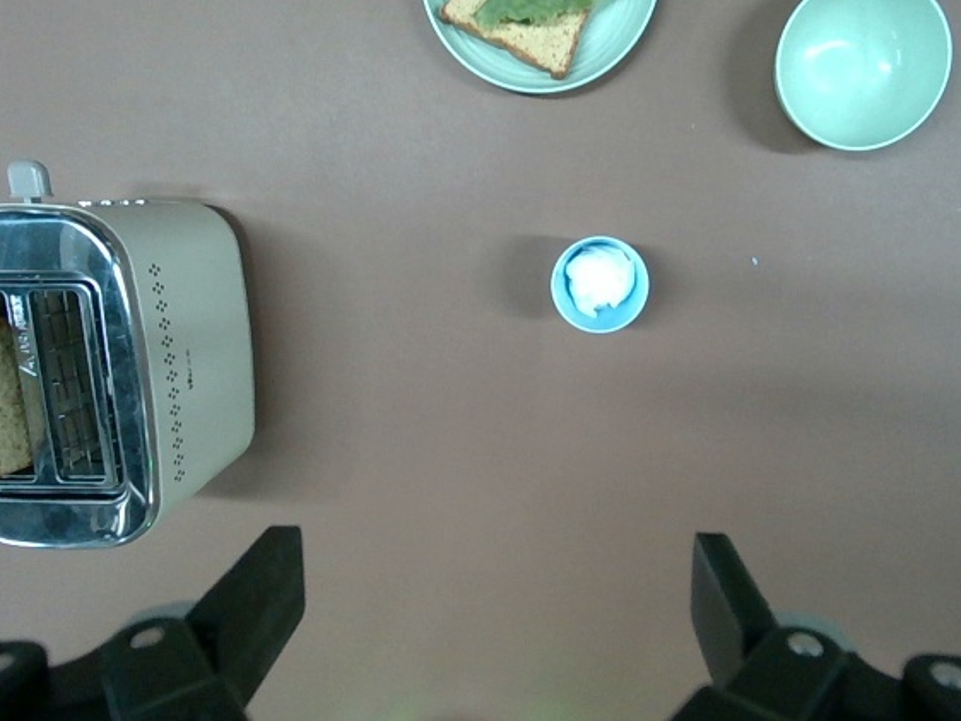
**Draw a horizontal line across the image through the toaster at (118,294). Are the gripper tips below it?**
yes

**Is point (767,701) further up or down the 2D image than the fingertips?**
down

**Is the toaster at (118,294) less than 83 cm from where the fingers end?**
yes

